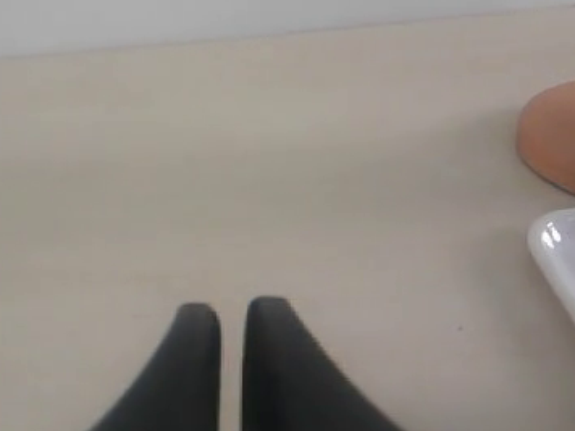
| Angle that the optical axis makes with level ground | 35° |
